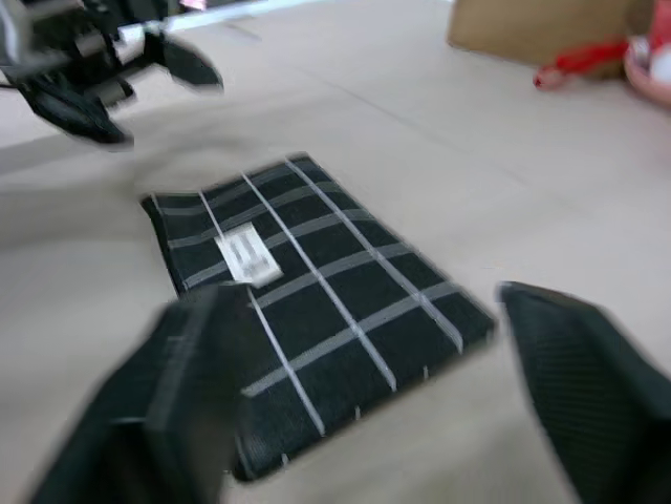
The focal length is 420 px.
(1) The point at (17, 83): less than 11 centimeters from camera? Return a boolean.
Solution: False
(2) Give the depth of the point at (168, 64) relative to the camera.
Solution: 30.5 centimeters.
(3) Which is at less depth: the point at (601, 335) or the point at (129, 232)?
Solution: The point at (601, 335).
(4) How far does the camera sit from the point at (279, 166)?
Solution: 28.5 centimeters.
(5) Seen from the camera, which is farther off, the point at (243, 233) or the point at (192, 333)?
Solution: The point at (243, 233).
